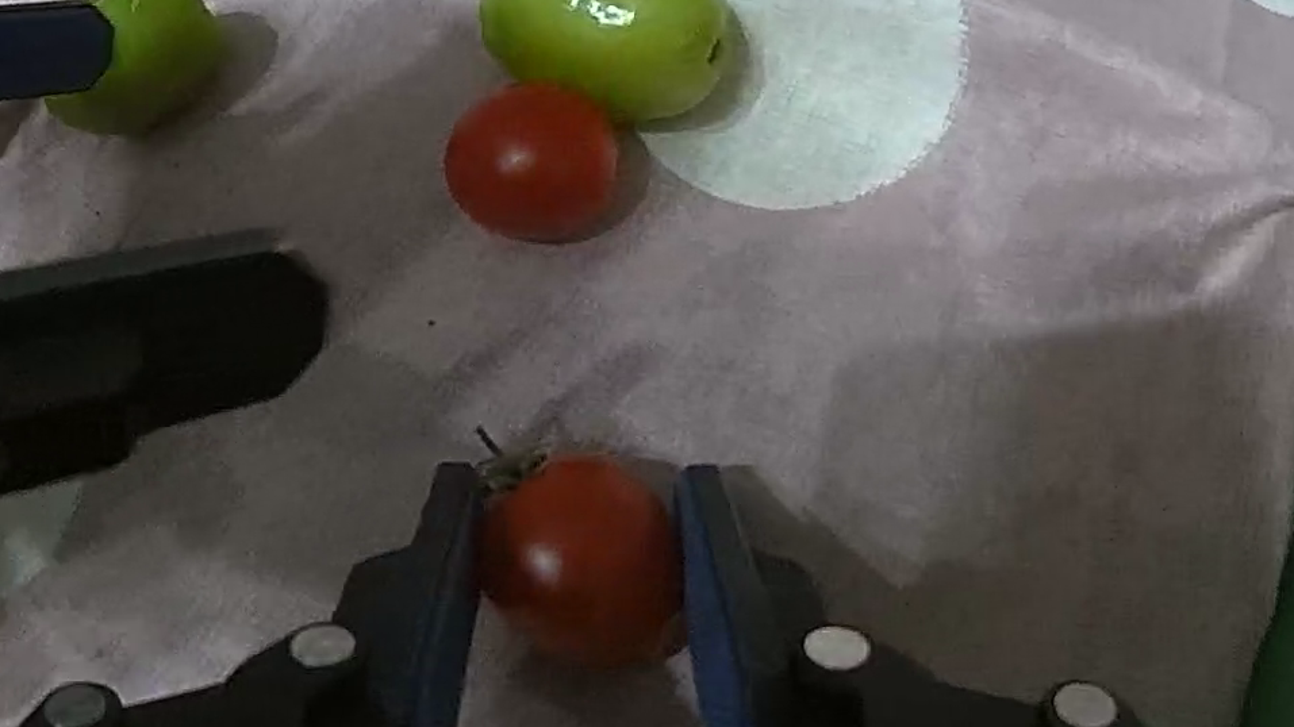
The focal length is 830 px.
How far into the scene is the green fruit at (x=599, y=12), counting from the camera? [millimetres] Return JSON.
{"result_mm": 146}
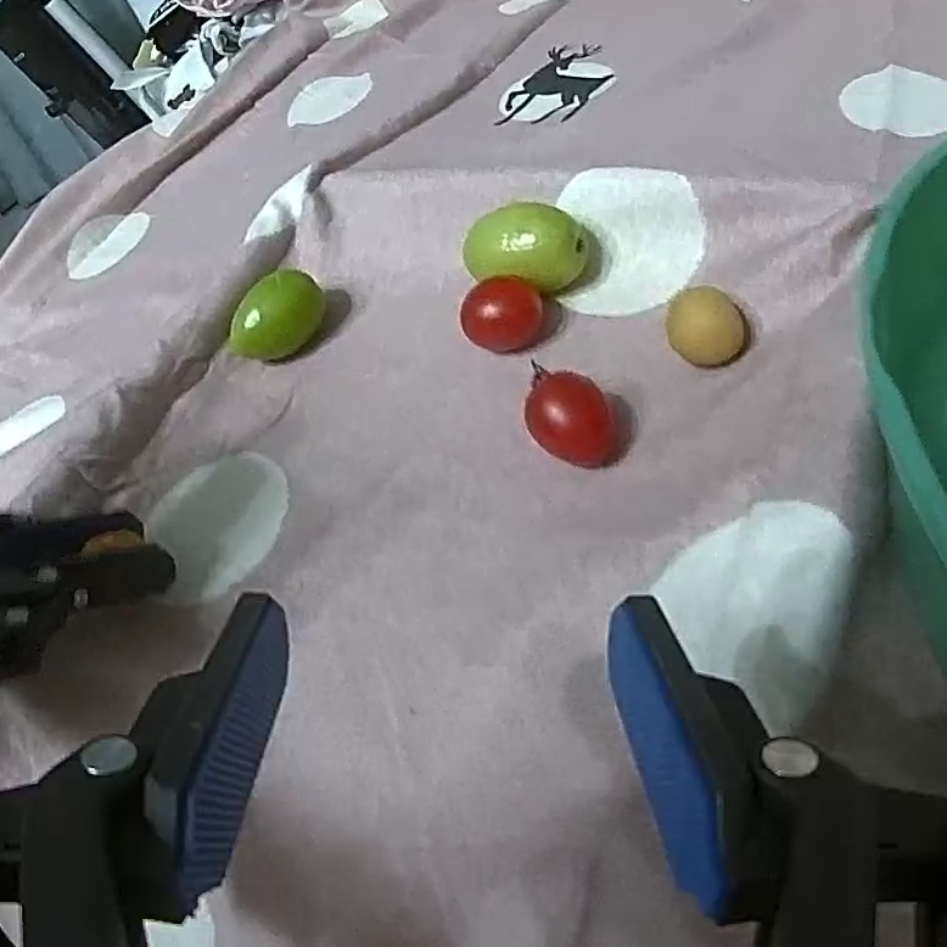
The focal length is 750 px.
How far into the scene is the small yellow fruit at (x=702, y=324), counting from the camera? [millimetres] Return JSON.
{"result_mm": 231}
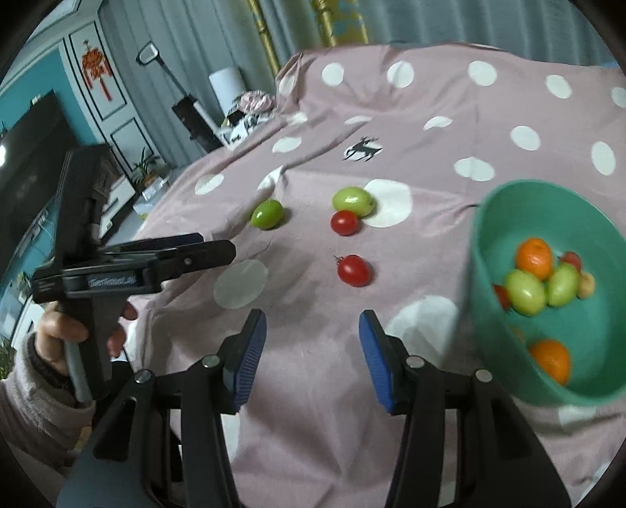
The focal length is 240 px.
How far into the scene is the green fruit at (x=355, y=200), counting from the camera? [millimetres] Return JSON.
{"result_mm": 271}
